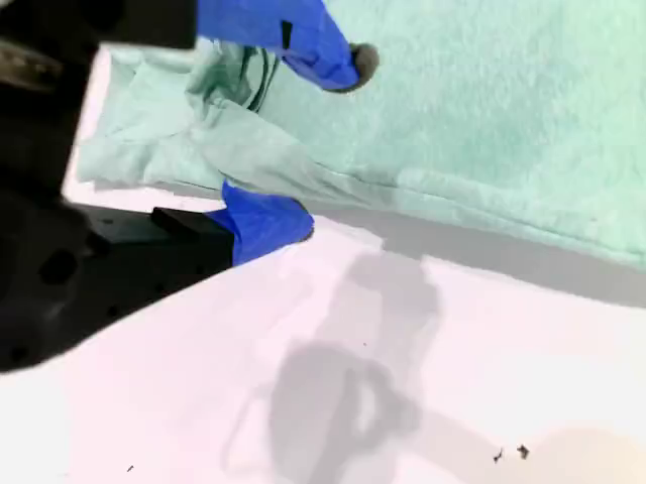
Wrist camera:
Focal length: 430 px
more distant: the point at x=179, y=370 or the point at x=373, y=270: the point at x=179, y=370
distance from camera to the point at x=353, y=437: 15.8 cm
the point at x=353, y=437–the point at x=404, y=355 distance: 3.7 cm
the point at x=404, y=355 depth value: 15.7 cm
